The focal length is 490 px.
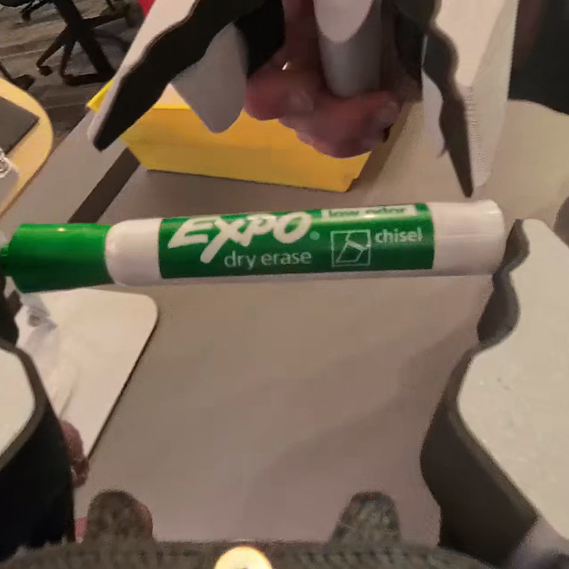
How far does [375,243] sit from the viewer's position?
115 mm

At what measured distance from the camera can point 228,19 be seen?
169mm

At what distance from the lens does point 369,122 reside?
8.85 inches

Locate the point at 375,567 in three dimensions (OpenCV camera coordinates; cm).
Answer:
(0.9, 2.8, 5.4)

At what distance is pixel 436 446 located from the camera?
0.077 m

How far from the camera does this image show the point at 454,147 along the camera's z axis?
4.87 inches

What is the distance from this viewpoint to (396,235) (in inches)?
4.52

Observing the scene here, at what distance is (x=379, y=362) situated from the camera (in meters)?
0.340

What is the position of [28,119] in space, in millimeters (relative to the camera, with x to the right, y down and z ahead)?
(-190, -123, 337)

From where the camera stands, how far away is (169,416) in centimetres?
36.2

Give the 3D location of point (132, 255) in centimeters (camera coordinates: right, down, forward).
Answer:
(-3.7, -0.8, 11.4)

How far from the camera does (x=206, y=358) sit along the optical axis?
0.383 meters
